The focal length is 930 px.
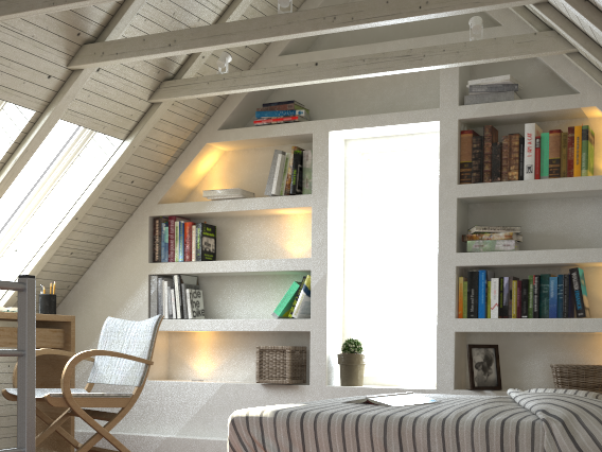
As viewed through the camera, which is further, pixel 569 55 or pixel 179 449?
pixel 179 449

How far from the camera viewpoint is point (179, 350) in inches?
216

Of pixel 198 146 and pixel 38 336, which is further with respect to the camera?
pixel 198 146

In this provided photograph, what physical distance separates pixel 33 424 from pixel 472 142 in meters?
2.89

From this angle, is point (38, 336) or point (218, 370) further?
point (218, 370)

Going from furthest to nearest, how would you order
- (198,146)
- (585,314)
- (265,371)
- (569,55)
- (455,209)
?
(198,146), (265,371), (455,209), (585,314), (569,55)

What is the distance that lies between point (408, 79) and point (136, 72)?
4.60 feet

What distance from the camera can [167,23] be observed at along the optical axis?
180 inches

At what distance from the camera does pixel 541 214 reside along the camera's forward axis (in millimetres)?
4621

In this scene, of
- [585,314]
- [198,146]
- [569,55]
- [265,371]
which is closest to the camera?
[569,55]

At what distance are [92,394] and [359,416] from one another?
5.22 feet

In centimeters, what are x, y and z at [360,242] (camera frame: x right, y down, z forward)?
(33, 9, 513)

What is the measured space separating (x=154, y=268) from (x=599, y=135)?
98.7 inches

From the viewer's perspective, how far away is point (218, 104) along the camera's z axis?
528 cm

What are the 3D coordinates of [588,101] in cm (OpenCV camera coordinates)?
(133, -57, 439)

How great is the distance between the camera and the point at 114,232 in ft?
18.0

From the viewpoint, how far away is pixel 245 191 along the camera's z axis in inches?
205

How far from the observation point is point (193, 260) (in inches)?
208

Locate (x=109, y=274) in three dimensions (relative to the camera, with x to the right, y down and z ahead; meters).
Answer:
(-1.12, 0.29, 5.51)

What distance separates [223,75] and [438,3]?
1416 millimetres

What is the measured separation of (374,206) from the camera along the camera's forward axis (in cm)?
520

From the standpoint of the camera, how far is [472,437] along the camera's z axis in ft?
8.34

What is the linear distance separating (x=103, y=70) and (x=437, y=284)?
1.96 meters
